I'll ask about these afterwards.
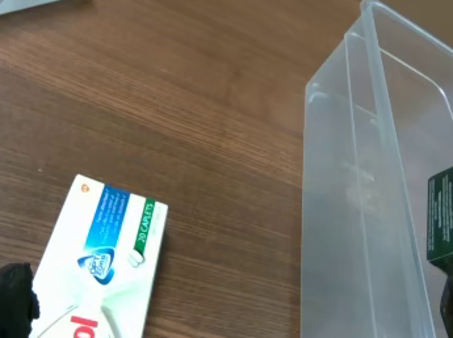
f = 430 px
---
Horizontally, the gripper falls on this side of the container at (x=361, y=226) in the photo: left
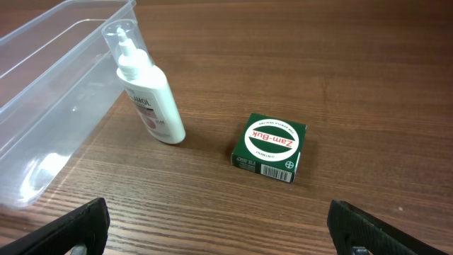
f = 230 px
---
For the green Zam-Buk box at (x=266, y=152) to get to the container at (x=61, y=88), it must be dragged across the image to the left.
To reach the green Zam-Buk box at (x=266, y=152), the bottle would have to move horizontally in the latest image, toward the right.
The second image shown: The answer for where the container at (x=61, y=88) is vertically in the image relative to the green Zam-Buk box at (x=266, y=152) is up.
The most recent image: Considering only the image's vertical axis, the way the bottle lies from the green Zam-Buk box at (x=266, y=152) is up.
